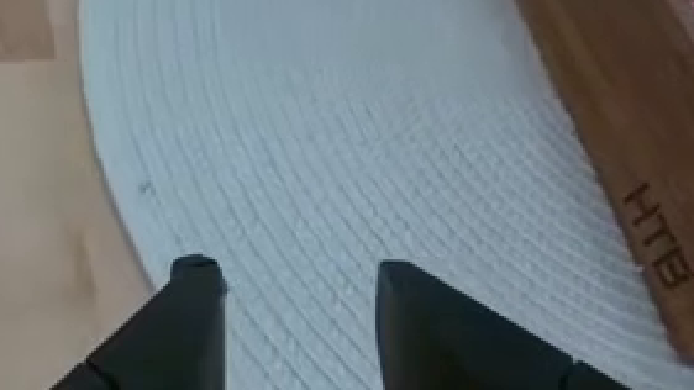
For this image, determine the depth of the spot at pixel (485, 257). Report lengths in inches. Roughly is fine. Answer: I'd estimate 9 inches.
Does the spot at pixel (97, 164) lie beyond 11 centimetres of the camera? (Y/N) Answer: Y
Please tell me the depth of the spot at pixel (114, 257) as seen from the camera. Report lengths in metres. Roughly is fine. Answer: About 0.18 metres.
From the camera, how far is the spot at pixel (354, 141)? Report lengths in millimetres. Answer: About 222 millimetres.
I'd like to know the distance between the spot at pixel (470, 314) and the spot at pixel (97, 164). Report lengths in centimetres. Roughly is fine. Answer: About 12 centimetres, straight-line.
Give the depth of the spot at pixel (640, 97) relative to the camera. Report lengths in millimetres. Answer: I'd say 248 millimetres.
